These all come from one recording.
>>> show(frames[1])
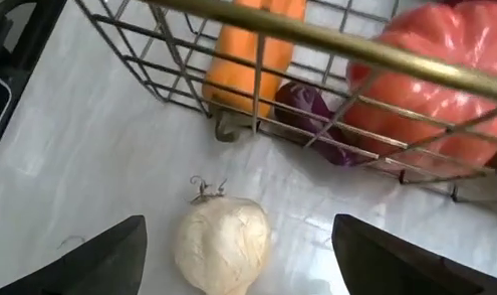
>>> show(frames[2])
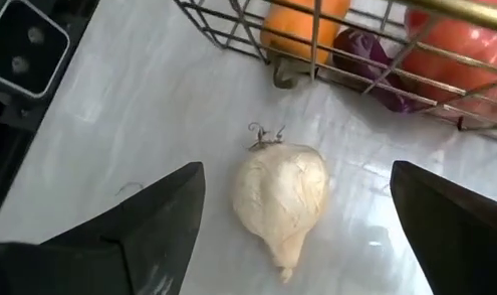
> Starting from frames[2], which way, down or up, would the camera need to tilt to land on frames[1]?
up
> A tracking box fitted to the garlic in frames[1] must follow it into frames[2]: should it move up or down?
up
